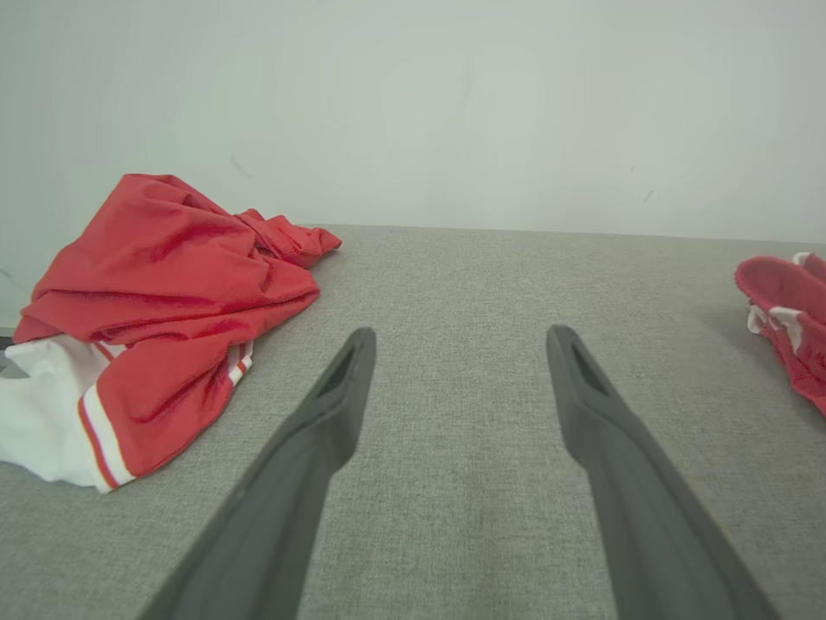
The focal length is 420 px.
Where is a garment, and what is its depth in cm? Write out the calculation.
Position in the image: (178, 278)
Opposite edges: (27, 468), (237, 215)
Size in pixels = √((237 − 27)² + (468 − 215)²) = 329 px
Actual size ≈ 18.7 cm
Depth = focal length × actual size / size in pixels = 420 × 18.7 / 329 = 23.9 cm
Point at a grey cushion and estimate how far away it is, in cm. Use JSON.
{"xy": [458, 532], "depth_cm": 17.6}
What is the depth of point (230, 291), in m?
0.248
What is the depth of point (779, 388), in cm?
23.9
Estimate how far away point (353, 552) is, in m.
0.170
